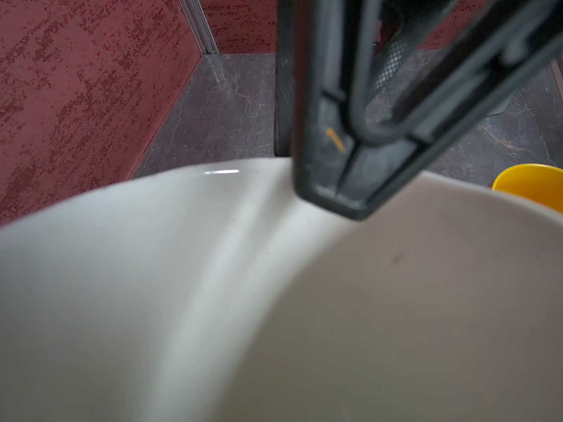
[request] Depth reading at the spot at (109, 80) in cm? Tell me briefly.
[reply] Somewhere near 43.0 cm.
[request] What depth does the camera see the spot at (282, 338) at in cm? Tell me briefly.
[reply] It's about 8.4 cm away.
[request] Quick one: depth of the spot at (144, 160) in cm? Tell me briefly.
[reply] 48.7 cm or so.
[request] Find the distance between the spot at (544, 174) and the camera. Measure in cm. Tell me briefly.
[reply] Roughly 23.7 cm.
